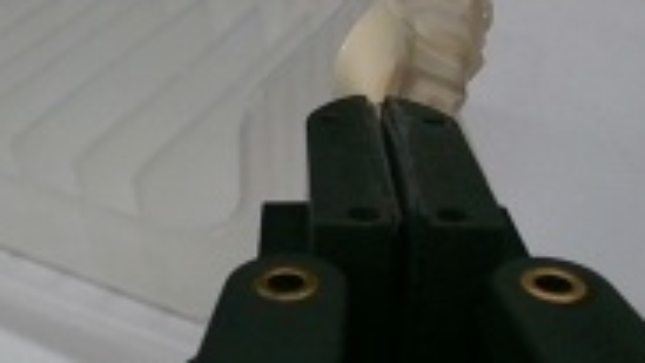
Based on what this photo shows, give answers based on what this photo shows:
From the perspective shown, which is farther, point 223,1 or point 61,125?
point 223,1

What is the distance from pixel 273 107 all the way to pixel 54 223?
3.91 inches

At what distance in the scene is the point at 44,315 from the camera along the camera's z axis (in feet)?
0.937

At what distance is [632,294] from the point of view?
0.276 meters

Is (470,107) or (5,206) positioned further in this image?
(470,107)

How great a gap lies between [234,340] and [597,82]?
0.354 metres

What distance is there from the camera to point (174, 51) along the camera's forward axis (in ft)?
1.079

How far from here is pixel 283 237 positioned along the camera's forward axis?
0.300 ft

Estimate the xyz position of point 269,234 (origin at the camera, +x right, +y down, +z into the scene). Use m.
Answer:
(-0.006, 0.006, 0.092)

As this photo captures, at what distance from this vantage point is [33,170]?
26.5cm

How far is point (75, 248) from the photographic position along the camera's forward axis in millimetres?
280

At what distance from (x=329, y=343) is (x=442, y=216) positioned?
2.2 centimetres

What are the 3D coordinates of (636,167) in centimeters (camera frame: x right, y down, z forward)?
(13.4, -0.6, 33.1)

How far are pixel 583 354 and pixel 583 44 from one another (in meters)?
0.381

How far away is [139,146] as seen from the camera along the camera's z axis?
0.896 ft

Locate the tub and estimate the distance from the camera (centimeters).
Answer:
(75, 82), 30.4 centimeters

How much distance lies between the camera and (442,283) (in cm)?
8.0

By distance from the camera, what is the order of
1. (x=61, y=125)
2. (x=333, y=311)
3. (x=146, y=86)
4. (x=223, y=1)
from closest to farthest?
(x=333, y=311), (x=61, y=125), (x=146, y=86), (x=223, y=1)
